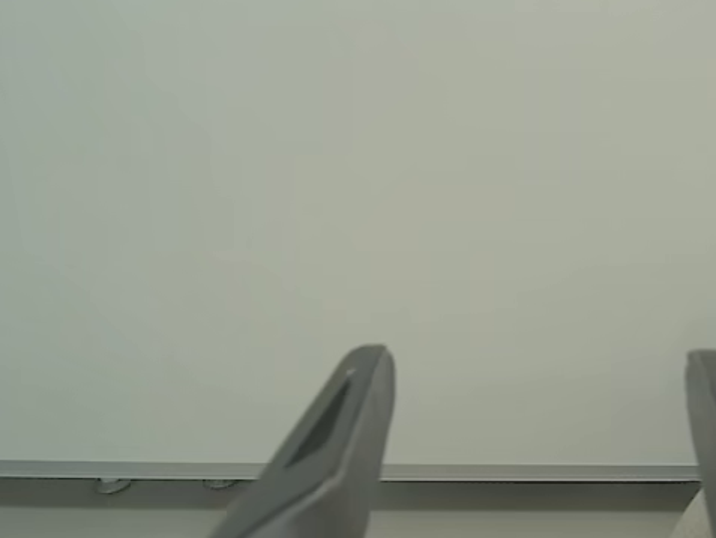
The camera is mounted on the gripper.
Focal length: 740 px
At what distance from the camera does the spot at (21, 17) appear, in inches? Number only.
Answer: 22.0
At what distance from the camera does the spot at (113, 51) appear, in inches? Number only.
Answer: 22.0
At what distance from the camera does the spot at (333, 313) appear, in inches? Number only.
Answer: 24.6
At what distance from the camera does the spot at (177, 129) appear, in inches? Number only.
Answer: 22.7
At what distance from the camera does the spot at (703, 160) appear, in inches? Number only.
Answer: 20.1
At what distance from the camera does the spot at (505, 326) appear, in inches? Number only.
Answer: 23.7
